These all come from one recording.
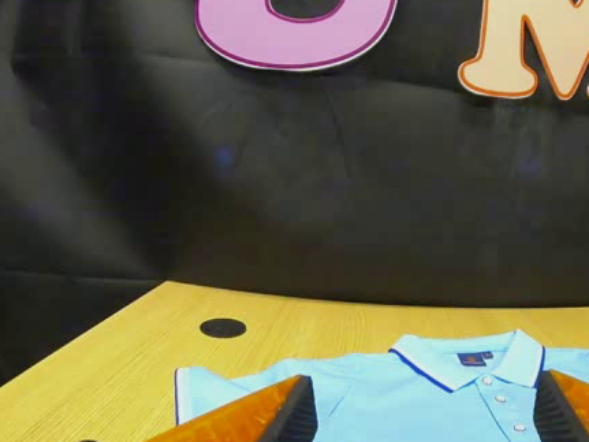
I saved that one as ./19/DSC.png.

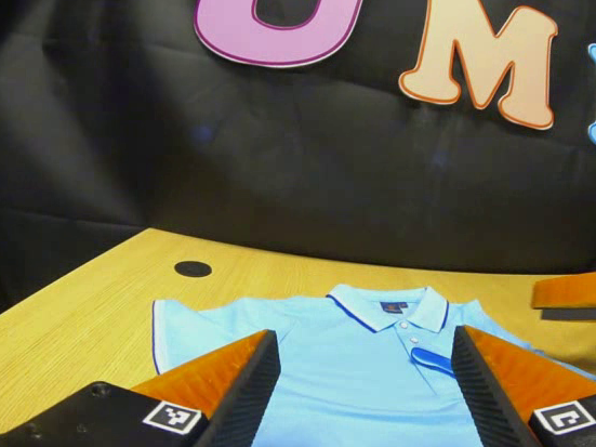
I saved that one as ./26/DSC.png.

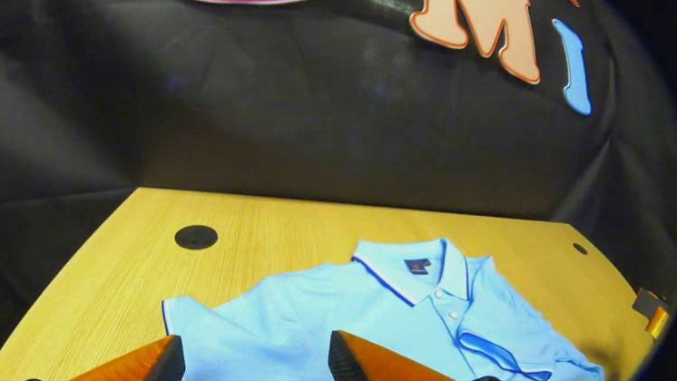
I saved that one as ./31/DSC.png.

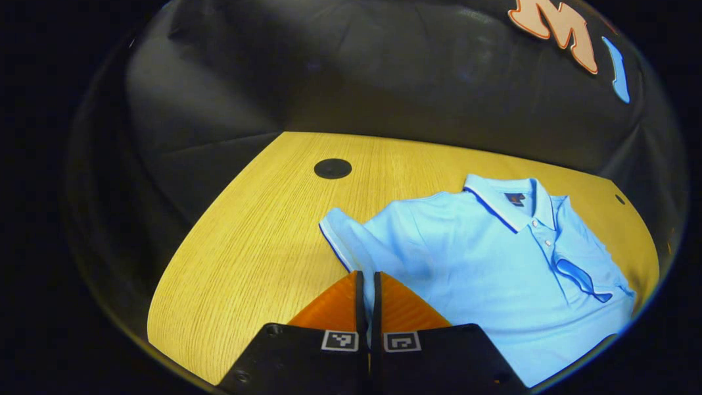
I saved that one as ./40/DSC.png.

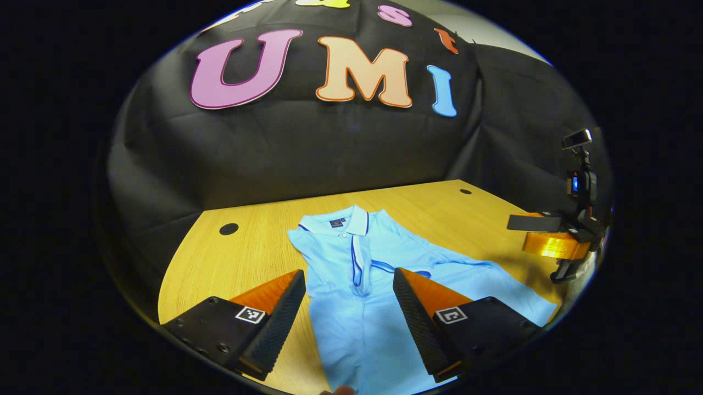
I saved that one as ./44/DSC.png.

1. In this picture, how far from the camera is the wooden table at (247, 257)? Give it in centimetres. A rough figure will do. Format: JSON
{"answer_cm": 27}
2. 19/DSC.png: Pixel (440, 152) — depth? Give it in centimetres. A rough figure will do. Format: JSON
{"answer_cm": 53}
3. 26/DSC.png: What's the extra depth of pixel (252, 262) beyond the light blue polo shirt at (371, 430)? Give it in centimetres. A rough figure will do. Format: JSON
{"answer_cm": 32}
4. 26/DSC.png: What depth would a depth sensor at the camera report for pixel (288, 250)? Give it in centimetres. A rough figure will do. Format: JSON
{"answer_cm": 59}
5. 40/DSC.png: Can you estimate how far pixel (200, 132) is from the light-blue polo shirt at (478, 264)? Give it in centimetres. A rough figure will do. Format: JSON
{"answer_cm": 54}
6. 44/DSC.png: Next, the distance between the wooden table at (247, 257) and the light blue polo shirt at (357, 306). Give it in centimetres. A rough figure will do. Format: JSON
{"answer_cm": 22}
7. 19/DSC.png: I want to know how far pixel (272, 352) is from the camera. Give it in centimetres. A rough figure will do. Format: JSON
{"answer_cm": 42}
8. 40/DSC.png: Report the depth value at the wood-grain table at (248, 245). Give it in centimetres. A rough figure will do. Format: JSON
{"answer_cm": 19}
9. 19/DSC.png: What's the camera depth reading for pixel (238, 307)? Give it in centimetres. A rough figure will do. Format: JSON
{"answer_cm": 54}
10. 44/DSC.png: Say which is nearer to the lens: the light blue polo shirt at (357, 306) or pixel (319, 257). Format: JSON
{"answer": "light blue polo shirt at (357, 306)"}
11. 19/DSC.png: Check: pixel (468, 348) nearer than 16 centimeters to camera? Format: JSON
{"answer": false}
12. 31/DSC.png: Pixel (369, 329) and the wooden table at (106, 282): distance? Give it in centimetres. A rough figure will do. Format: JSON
{"answer_cm": 25}
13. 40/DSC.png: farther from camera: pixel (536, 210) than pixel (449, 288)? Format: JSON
{"answer": true}
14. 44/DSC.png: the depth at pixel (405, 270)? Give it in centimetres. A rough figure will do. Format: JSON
{"answer_cm": 14}
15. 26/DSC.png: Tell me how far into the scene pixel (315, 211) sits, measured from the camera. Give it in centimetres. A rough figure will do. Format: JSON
{"answer_cm": 57}
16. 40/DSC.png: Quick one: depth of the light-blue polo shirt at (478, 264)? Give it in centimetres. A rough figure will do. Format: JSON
{"answer_cm": 17}
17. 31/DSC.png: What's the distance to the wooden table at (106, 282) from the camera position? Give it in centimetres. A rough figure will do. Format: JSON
{"answer_cm": 20}
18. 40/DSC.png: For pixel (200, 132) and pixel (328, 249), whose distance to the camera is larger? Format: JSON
{"answer": "pixel (200, 132)"}
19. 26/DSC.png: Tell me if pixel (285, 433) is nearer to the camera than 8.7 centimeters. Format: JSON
{"answer": false}
